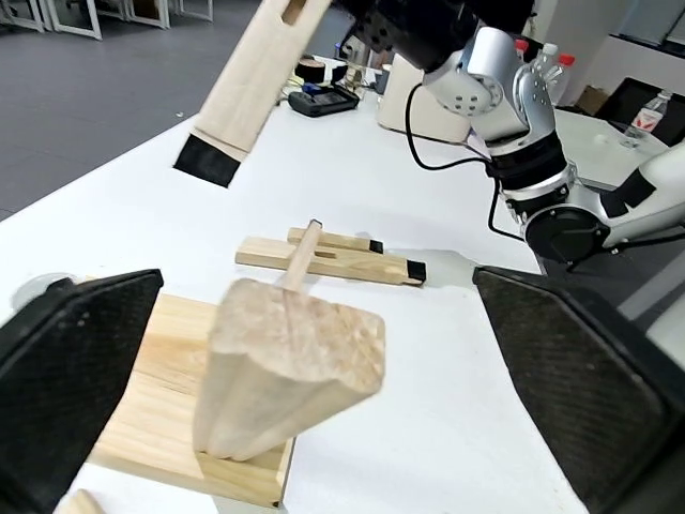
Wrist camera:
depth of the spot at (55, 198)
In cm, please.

About 43.3 centimetres

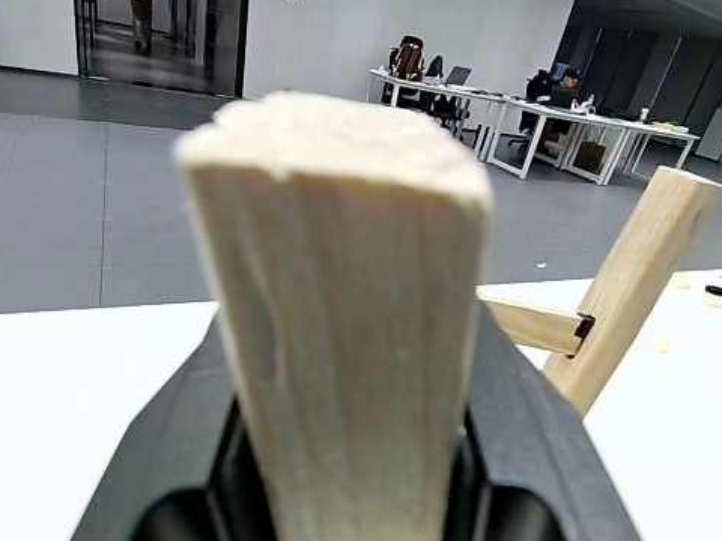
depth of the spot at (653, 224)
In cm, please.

About 18.7 centimetres

